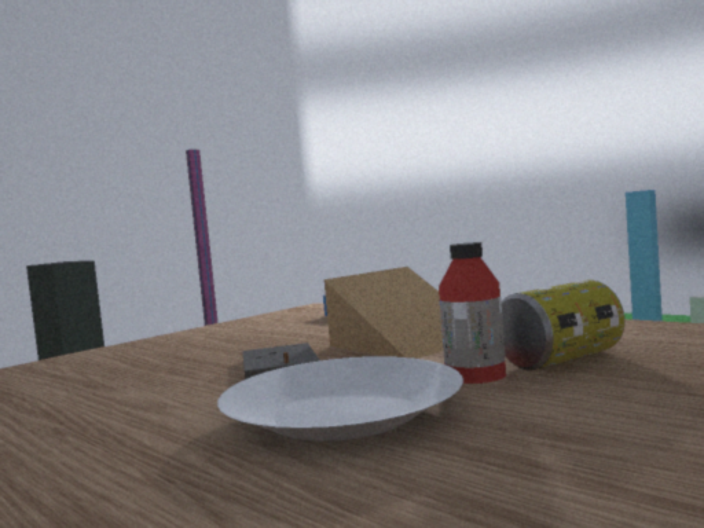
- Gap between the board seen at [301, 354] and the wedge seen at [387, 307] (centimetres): 3.6 cm
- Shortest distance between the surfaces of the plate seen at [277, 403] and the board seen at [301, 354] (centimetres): 5.4 cm
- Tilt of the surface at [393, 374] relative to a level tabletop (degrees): 29 deg
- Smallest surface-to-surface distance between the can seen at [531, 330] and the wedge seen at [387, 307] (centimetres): 9.3 cm
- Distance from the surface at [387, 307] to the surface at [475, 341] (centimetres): 21.2 cm
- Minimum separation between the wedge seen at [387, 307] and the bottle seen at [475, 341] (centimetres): 7.0 cm
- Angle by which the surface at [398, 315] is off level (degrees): 30 deg
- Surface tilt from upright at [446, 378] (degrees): 60 deg
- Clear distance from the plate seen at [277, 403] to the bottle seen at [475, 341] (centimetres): 2.3 cm
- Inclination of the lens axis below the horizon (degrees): 4 deg
